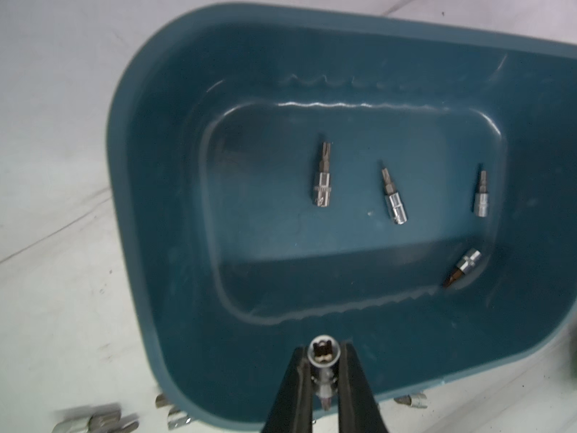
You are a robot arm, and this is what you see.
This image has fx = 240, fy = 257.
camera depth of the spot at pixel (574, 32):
15.8 cm
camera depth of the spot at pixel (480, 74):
11.9 cm
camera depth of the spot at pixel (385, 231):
17.3 cm
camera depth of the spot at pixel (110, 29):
12.6 cm
